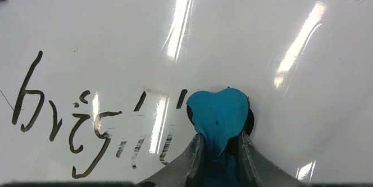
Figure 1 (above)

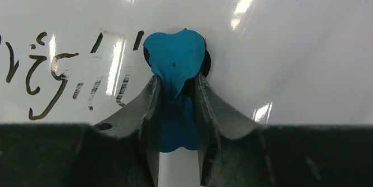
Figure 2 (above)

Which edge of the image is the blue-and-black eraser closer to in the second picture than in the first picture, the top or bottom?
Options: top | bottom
top
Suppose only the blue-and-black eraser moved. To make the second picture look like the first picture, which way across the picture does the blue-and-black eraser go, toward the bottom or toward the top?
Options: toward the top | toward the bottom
toward the bottom
